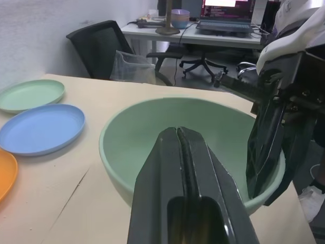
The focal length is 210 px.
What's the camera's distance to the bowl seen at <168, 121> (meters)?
0.211 meters.
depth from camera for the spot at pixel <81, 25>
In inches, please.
37.5 inches.
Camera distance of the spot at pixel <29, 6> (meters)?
0.704 meters.
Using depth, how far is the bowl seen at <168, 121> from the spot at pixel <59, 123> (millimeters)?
426 millimeters.
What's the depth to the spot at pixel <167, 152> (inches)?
2.8 inches.
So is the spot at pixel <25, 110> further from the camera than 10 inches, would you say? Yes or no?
Yes.
